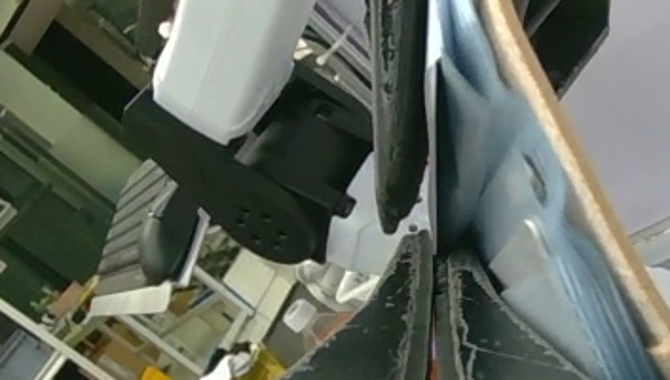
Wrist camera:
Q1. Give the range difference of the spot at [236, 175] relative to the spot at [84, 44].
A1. -4775 mm

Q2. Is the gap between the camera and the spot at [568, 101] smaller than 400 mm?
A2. no

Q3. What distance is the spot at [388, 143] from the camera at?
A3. 145 mm

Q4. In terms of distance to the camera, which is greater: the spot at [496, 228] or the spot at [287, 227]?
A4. the spot at [287, 227]

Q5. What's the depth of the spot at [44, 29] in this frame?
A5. 5161 mm

